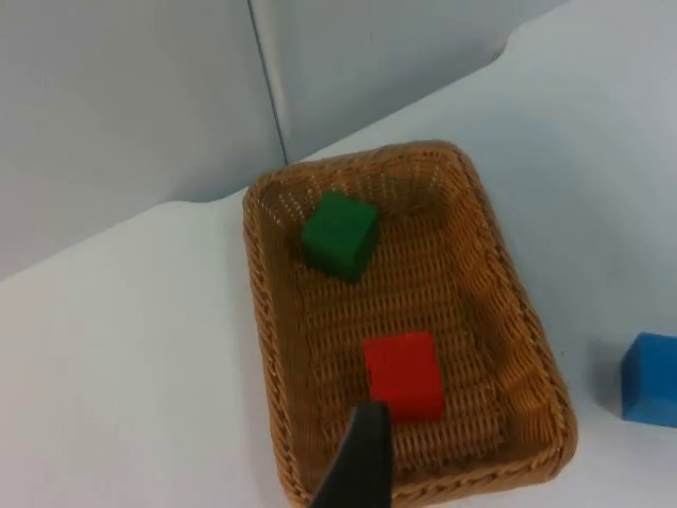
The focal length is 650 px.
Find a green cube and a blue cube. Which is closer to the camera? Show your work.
Green cube: at (340, 237), depth ≈ 51.5 cm
Blue cube: at (650, 362), depth ≈ 45.5 cm
Depths: 45.5 < 51.5
Closer to the camera: blue cube
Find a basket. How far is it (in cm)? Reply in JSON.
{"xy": [440, 277], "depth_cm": 54.8}
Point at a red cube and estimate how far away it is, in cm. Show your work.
Location: (405, 378)
Opposite edges: (398, 336), (410, 419)
Size in the image = sqrt((410 - 398)^2 + (419 - 336)^2) = 84 px
Physical size ≈ 6.0 cm
Depth = focal length * physical size / size in the image = 650 * 6.0 / 84 = 46.4 cm
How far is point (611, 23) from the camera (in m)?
0.71
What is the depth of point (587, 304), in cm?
53.7
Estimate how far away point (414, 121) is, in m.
0.66
